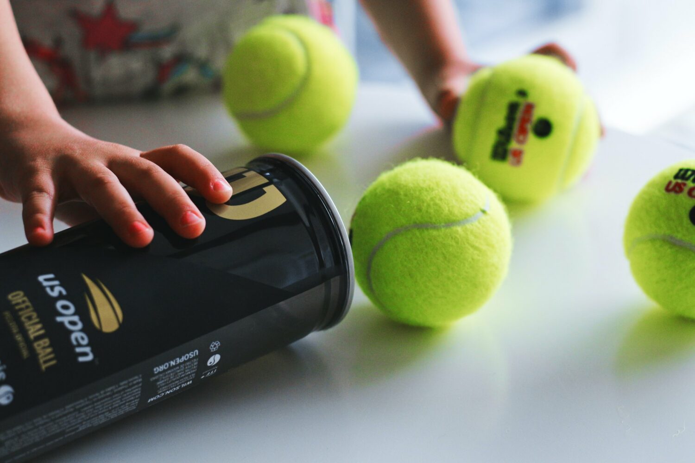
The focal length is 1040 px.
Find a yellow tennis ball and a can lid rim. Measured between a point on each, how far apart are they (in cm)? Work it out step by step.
Yellow tennis ball: at (429, 242), depth ≈ 43.6 cm
Can lid rim: at (340, 228), depth ≈ 41.1 cm
Offset in the image plane ≈ 3.8 cm
Depth offset = 43.6 - 41.1 = 2.5 cm
Straight-line distance = sqrt(offset in the image plane^2 + depth offset^2) = sqrt(3.8^2 + 2.5^2) = 4.5 cm
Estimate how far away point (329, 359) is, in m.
0.444
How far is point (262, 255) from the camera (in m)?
0.399
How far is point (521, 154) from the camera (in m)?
0.552
